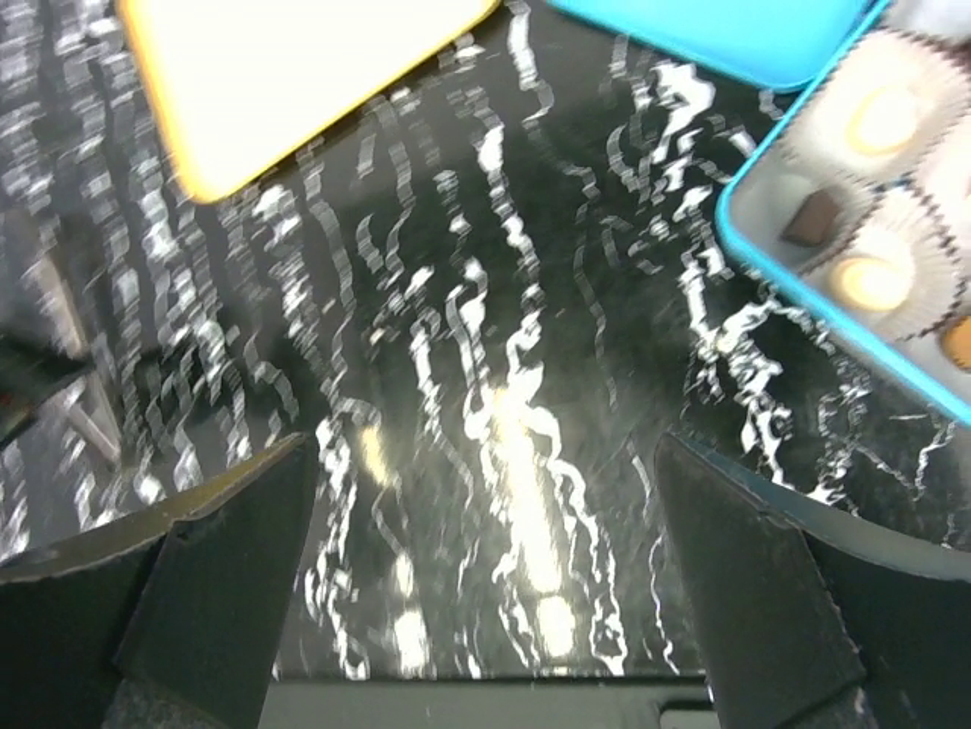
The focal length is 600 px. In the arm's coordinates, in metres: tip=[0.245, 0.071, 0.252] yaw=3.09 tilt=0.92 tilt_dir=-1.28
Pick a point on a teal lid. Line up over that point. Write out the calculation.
Teal lid: at (774, 44)
Spot straight below the gripper: (645, 393)
Offset right in the image ≈ 0.074 m
Offset up in the image ≈ 0.196 m
Image right, in the arm's axes = (cos(yaw), sin(yaw)) = (cos(3.09), sin(3.09)) = (-0.999, 0.052)
Image up, in the arm's axes = (-sin(yaw), cos(yaw)) = (-0.052, -0.999)
Move = offset right · image right + offset up · image up = 0.074 · (-0.999, 0.052) + 0.196 · (-0.052, -0.999) = (-0.084, -0.192) m
Target = tip + move = (0.245, 0.071) + (-0.084, -0.192) = (0.161, -0.121) m
Distance to move = √((-0.084)² + (-0.192)²) = 0.210 m
Lined up before moving (within 0.02 m)? 0.210 ≥ 0.02, so no
